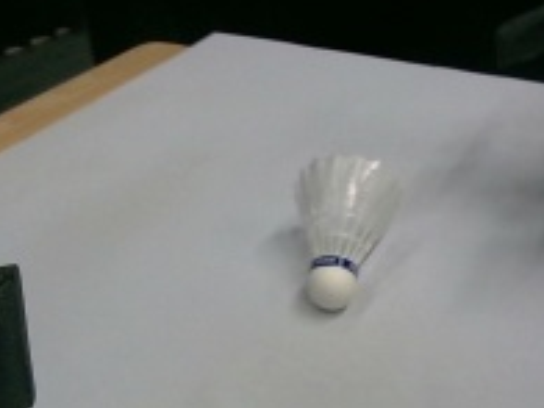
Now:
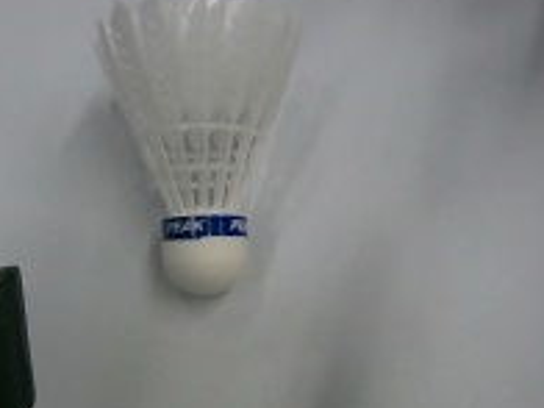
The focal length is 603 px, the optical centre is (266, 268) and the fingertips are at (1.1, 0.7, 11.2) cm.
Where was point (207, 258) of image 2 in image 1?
[334, 280]
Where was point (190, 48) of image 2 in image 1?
[346, 177]
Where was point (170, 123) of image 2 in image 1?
[327, 211]
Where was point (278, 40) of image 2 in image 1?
[391, 187]
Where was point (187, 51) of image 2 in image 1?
[344, 178]
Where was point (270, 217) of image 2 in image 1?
[372, 290]
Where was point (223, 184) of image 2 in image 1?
[349, 247]
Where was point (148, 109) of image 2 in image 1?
[317, 205]
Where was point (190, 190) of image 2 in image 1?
[331, 246]
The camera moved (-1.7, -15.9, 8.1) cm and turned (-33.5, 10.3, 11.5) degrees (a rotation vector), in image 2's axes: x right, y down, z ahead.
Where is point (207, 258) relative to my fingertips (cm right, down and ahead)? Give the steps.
Same point in image 1: (334, 280)
Lens distortion: small
Without the rotation = (334, 280) rotated by (33.5, -10.3, -11.5) degrees = (185, -117)
Disparity in y = -117 - 258 = -375 px
Pixels from centre = -117 - 268 = -385 px
Depth = (focal length * move down - pixels from centre * move ahead) / disparity = (603 * (-15.9) - (-385) * 8.1) / (-375) = (-9587.7 - (-3118.5)) / (-375) = -6469.2 / (-375) = 17.3 cm
Right of the camera = (x - centre x) * depth / focal length = (207 - 266) * 17.3 / 603 = -1.7 cm
Down from the camera = (y - centre y) * depth / focal length = (258 - 268) * 17.3 / 603 = -0.3 cm
From the fingertips = (right, down, depth) - fingertips = (-1.7, -0.3, 17.3) - (1.1, 0.7, 11.2) = (-2.8, -1.0, 6.1) cm
If I closed now, would that point be between the fingertips? no
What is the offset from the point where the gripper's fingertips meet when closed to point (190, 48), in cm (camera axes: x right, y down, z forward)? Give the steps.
Same point in image 1: (346, 177)
Lens distortion: small
Without the rotation = (346, 177) rotated by (33.5, -10.3, -11.5) degrees = (172, -281)
Disparity in y = -281 - 48 = -329 px
Pixels from centre = -281 - 268 = -549 px
Depth = (focal length * move down - pixels from centre * move ahead) / disparity = (603 * (-15.9) - (-549) * 8.1) / (-329) = (-9587.7 - (-4446.9)) / (-329) = -5140.8 / (-329) = 15.6 cm
Right of the camera = (x - centre x) * depth / focal length = (190 - 266) * 15.6 / 603 = -2.0 cm
Down from the camera = (y - centre y) * depth / focal length = (48 - 268) * 15.6 / 603 = -5.7 cm
From the fingertips = (right, down, depth) - fingertips = (-2.0, -5.7, 15.6) - (1.1, 0.7, 11.2) = (-3.1, -6.4, 4.4) cm
If I closed now, would that point be between the fingertips? no
